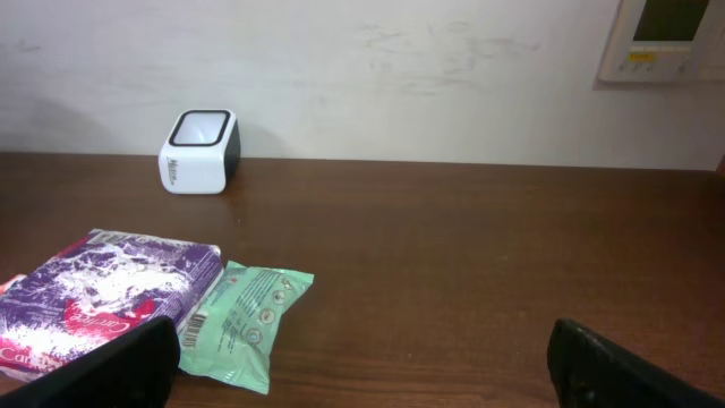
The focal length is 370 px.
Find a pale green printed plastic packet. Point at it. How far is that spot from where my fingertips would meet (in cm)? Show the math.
Where the fingertips would meet: pixel (358, 337), depth ≈ 9.5 cm
Pale green printed plastic packet: pixel (230, 330), depth ≈ 26.0 cm
Forward = object depth - fingertip depth = 26.0 - 9.5 = 16.5 cm
Right of the fingertips ≈ -9.1 cm
Down from the fingertips ≈ 5.6 cm
Distance = √(forward² + right² + down²) = √(16.5² + (-9.1)² + 5.6²) = 19.7 cm
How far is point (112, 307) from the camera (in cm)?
25.8
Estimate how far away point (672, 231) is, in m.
0.448
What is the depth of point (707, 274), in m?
0.380
